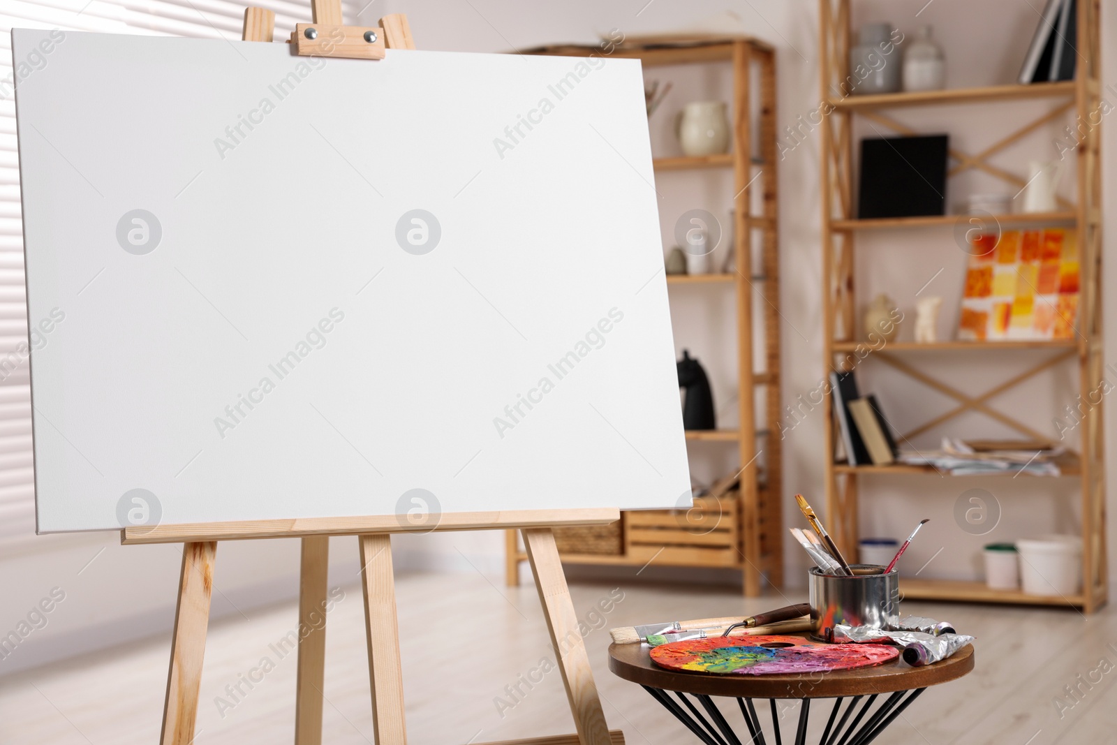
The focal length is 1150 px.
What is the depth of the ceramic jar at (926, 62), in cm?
384.4
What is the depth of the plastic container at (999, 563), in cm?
377.7
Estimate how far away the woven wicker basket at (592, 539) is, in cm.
419.5
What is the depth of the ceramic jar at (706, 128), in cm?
411.3
